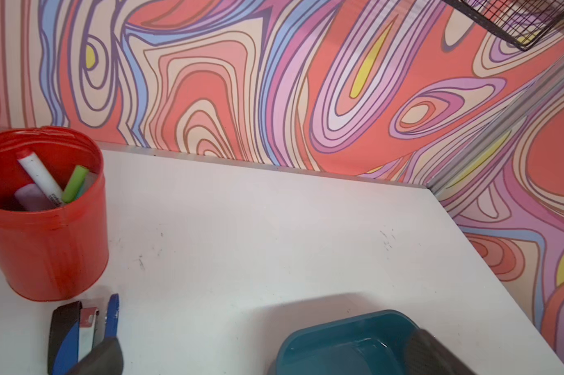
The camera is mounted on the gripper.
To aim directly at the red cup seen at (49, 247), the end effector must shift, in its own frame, down.
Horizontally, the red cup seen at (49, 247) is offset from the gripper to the left.
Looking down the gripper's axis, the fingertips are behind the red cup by 0.136 m.
